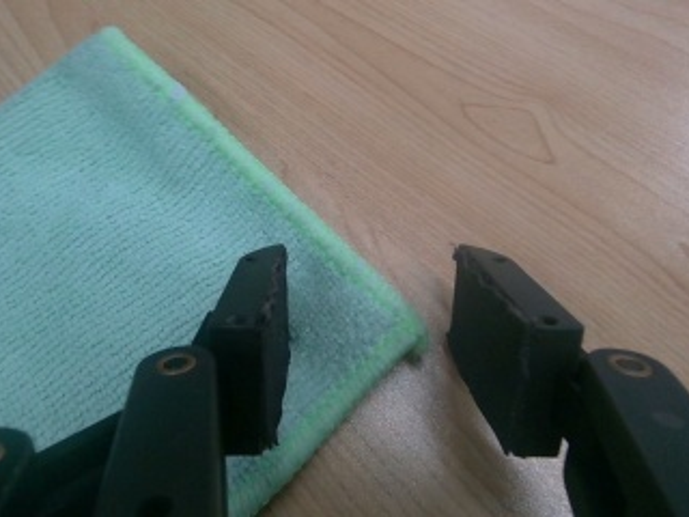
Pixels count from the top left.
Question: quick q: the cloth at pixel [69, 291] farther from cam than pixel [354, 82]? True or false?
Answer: False.

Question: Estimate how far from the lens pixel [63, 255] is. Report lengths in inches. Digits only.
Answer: 3.9

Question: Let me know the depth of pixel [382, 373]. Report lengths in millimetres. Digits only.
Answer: 96

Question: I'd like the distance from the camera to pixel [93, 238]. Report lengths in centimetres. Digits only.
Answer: 10.0

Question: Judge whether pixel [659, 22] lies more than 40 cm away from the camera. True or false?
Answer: False.

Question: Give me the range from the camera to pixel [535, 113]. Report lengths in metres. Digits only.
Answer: 0.138

